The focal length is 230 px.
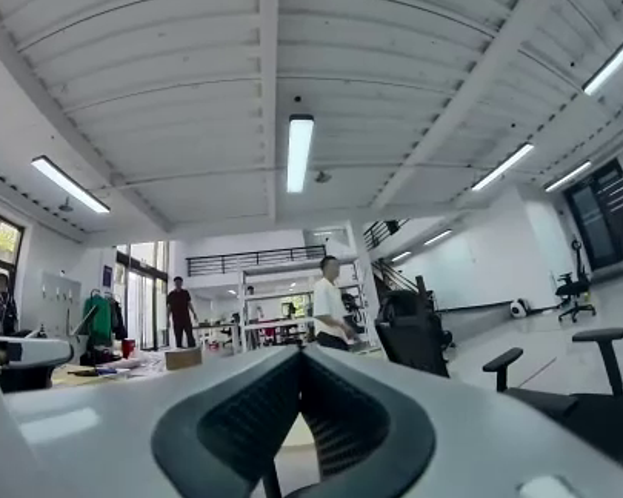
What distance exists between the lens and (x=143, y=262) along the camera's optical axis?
4822 millimetres

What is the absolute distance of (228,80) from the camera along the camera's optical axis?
1.49m

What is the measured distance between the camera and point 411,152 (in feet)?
9.09

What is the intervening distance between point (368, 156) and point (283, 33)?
72.23 inches

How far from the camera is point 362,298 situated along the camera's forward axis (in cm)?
341.2

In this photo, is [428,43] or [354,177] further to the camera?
[354,177]

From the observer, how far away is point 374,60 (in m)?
1.49

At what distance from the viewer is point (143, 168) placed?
2.24 metres

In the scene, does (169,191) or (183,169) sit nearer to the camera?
(183,169)

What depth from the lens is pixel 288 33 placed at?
3.964 ft

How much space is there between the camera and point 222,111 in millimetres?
1772

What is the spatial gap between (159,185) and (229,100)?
165.0 centimetres

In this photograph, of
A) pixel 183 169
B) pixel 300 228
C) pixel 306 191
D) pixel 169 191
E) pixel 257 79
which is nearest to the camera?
pixel 257 79

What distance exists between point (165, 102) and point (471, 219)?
5794 millimetres

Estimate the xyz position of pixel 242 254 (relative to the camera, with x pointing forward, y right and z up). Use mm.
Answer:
(5376, -1644, -137)

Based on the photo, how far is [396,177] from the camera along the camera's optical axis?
3.25m

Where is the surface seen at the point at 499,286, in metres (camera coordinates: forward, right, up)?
(4.175, 3.989, -0.857)

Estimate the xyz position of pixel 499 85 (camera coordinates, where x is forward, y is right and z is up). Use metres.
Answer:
(1.683, 1.974, 1.663)

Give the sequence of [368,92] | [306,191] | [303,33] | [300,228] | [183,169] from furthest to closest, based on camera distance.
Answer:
[300,228], [306,191], [183,169], [368,92], [303,33]

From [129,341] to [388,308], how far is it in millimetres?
5556

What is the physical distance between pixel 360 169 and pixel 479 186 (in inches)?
75.43

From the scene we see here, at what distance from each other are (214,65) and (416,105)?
6.255 ft

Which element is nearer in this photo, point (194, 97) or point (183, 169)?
point (194, 97)
